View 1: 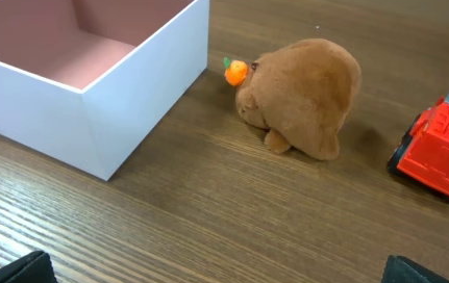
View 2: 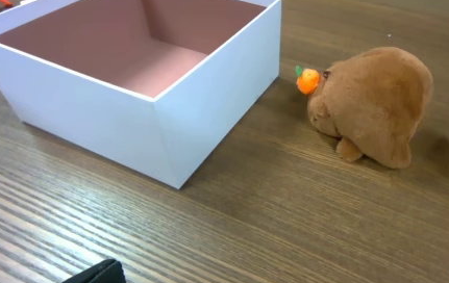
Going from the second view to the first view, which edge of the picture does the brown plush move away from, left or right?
right
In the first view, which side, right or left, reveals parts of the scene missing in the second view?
right
